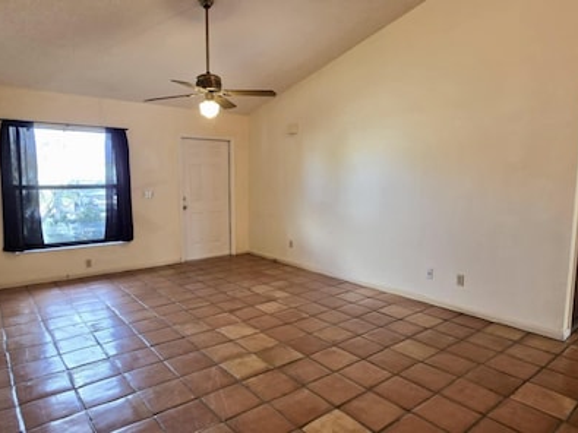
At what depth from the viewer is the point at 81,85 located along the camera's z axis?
4.85 m

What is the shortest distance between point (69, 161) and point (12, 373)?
10.1 feet

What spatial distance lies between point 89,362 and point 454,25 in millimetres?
4329

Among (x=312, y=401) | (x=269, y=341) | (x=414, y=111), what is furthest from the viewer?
(x=414, y=111)

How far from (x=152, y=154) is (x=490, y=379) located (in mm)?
4921

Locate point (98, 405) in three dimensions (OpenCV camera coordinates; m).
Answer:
(-1.16, 1.16, 2.48)

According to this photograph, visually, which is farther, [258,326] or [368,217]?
[368,217]

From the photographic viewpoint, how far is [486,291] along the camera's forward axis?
391cm

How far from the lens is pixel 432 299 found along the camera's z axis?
4.33m

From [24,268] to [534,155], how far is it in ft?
18.5

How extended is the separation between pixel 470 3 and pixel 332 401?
3.66 metres

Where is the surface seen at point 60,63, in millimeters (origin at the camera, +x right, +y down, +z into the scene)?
(-2403, -1609, 4259)

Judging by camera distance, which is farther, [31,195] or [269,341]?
[31,195]

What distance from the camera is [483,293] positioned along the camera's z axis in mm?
3932

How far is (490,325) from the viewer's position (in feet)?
12.4

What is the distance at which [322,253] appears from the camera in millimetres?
5598

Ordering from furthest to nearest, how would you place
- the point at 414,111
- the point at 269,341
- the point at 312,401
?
the point at 414,111, the point at 269,341, the point at 312,401

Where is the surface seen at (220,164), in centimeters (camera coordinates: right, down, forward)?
(-113, -85, 664)

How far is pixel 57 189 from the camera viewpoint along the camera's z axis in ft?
16.7

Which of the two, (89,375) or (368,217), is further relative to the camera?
(368,217)

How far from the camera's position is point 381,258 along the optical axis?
4815mm

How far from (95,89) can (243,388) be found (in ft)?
13.6

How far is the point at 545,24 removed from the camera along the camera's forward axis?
11.0 ft
